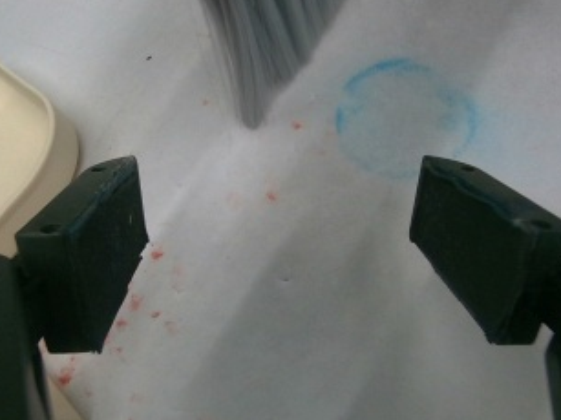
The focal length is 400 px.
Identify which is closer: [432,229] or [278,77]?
[432,229]

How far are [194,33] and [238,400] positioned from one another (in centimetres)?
15.5

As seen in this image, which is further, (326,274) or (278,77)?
(278,77)

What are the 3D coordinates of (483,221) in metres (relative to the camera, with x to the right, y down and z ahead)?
(0.041, 0.002, 0.083)

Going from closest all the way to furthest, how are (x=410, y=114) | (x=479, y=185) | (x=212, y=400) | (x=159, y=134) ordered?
(x=479, y=185), (x=212, y=400), (x=410, y=114), (x=159, y=134)

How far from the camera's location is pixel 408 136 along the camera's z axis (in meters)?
0.137

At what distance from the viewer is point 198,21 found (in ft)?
0.603

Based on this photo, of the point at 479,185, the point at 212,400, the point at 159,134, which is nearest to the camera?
the point at 479,185

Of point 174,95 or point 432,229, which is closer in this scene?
point 432,229

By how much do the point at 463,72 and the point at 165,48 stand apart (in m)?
0.127

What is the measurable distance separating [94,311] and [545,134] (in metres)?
0.137

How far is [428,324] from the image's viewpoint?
0.373 feet

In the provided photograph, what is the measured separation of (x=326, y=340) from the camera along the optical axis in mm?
118

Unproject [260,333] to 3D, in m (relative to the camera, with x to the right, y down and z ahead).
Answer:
(-0.006, 0.038, 0.123)

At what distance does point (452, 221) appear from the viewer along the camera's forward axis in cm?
9.1

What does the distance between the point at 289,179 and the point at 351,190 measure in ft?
0.072

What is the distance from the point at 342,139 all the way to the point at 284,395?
86 millimetres

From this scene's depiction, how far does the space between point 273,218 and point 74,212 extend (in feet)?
0.234

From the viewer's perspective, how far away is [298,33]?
0.523ft

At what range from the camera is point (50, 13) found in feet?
0.708

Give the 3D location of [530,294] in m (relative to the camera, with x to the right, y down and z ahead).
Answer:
(0.047, 0.016, 0.076)

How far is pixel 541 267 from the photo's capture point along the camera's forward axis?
0.074 meters

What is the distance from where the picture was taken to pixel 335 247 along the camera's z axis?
5.04 inches
